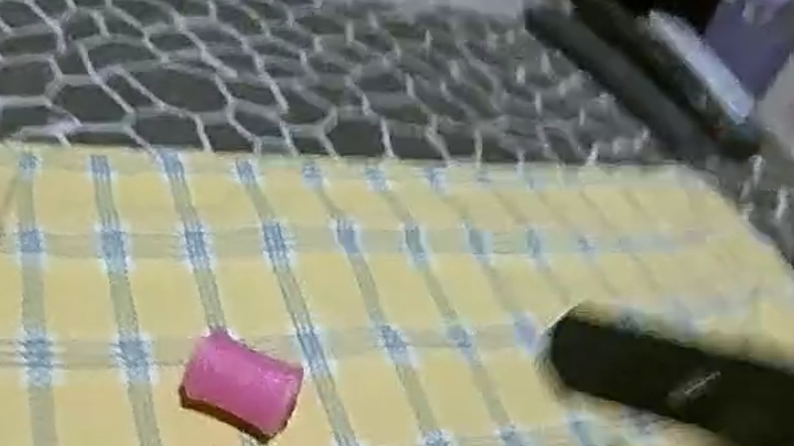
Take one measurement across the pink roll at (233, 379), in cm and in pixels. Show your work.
Actual size: about 3.2 cm
Opposite edges: (189, 361), (293, 405)
Size in the image = sqrt((293 - 189)^2 + (405 - 361)^2) = 113 px
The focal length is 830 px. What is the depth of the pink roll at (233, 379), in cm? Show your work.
Distance from the camera = focal length * actual size / size in the image = 830 * 3.2 / 113 = 23.5 cm
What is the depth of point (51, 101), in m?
0.32
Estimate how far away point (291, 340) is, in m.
0.27
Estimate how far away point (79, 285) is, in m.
0.25
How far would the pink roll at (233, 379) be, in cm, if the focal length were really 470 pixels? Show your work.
Distance from the camera = focal length * actual size / size in the image = 470 * 3.2 / 113 = 13.3 cm
